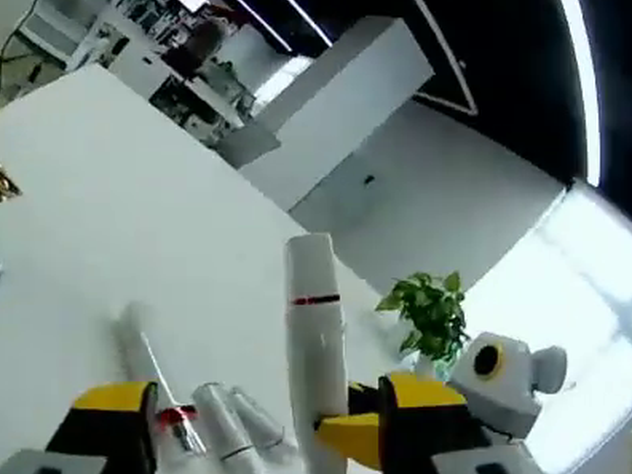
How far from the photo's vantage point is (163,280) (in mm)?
426

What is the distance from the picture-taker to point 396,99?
308.3 centimetres

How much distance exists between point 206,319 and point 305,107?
2696 millimetres

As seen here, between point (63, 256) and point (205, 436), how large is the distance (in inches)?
9.74

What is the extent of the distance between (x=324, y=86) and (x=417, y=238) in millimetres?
1594

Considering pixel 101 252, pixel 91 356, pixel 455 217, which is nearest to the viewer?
pixel 91 356

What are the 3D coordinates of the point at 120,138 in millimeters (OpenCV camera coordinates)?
(-410, -212, 607)

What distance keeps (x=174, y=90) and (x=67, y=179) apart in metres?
2.530

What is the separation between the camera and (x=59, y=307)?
0.247 meters

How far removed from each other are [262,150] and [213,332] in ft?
6.242

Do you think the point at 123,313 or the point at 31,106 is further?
the point at 31,106

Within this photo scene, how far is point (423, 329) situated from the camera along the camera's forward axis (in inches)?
44.74

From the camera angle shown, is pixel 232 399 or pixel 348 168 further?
pixel 348 168

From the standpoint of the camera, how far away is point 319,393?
150mm

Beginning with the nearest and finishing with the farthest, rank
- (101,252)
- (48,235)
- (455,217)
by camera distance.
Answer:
(48,235) → (101,252) → (455,217)

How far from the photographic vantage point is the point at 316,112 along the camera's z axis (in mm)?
2887

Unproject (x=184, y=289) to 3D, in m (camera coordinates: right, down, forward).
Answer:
(-0.187, 0.077, 0.454)

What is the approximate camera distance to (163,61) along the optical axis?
1934 mm

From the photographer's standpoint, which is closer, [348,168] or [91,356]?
[91,356]

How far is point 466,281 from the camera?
2.570 metres

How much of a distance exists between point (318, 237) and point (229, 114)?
2.766 m

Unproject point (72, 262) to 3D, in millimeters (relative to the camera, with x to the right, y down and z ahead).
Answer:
(-263, 30, 298)

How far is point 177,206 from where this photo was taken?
2.040 feet
